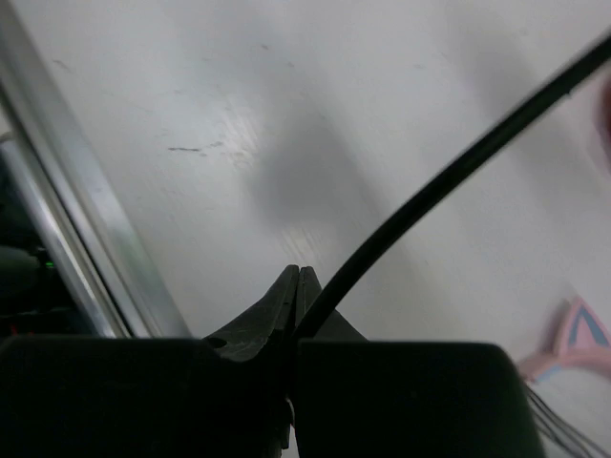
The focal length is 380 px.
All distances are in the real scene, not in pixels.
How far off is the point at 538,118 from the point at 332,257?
221 millimetres

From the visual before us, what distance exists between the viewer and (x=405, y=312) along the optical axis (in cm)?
29.9

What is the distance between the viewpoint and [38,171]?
287mm

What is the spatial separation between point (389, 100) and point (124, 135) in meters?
0.218

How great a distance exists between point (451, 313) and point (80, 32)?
1.229ft

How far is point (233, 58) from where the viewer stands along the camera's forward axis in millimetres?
307

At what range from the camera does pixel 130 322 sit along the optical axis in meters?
0.282

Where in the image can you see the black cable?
(458, 162)

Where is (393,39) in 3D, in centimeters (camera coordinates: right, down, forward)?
(6.9, -16.2, 32.3)

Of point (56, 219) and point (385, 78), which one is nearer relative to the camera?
point (56, 219)

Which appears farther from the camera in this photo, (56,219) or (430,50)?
(430,50)

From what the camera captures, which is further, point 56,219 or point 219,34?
point 219,34

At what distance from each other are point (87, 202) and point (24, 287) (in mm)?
75

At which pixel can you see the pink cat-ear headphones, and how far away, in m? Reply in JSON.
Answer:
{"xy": [564, 364], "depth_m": 0.280}

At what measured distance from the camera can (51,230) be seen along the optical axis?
0.277 metres

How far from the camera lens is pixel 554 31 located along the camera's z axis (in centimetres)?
33.9

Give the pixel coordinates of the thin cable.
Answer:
(450, 179)

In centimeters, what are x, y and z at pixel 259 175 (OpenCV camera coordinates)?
(-4.4, -4.1, 29.9)

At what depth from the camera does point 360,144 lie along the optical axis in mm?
310

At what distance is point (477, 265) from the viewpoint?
12.16 inches
